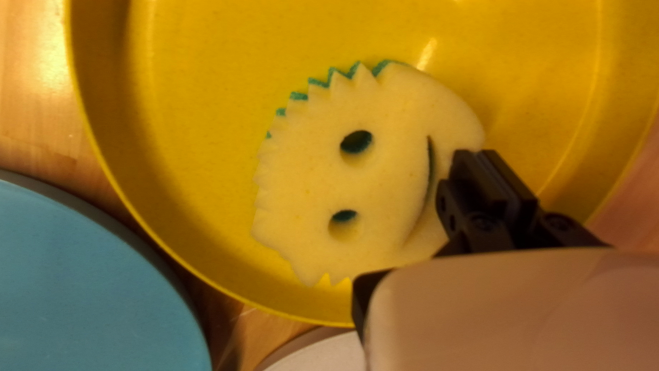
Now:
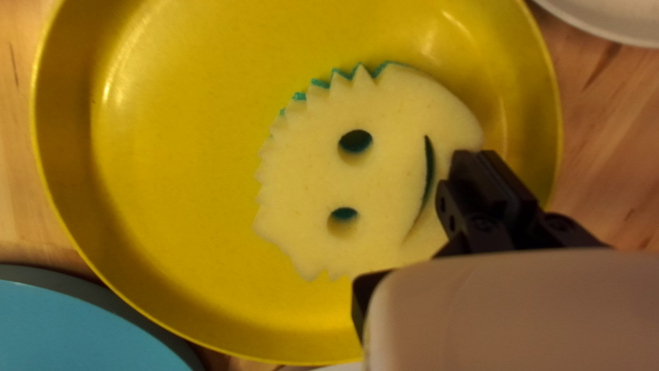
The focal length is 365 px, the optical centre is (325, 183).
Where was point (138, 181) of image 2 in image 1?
[177, 68]
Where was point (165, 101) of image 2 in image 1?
out of view
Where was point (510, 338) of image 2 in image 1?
on the gripper
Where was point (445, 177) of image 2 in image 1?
moved
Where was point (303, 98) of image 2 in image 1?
moved
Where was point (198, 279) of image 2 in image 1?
[221, 210]
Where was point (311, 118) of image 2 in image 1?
moved
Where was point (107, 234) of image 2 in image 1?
[126, 129]
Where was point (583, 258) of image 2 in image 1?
on the gripper
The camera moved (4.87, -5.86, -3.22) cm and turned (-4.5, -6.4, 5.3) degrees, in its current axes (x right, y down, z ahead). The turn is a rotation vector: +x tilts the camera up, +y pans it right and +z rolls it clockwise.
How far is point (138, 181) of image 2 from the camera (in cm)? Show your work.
Same point in image 1: (177, 68)
Lens distortion: small
With the camera's turn undone = (177, 68) rotated by (4.5, 6.4, -5.3) degrees = (208, 53)
Disparity in y = 53 - 181 = -128 px
Pixels from centre = 53 - 183 = -130 px
Depth = (focal length · move down - pixels from centre · move ahead) / disparity = (365 · (-5.86) - (-130) · (-3.22)) / (-128) = (-2138.9 - 418.6) / (-128) = -2557.5 / (-128) = 20.0 cm
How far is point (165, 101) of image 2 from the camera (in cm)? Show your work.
Same point in image 1: out of view, so can't triangulate
Depth ≈ 17.9 cm
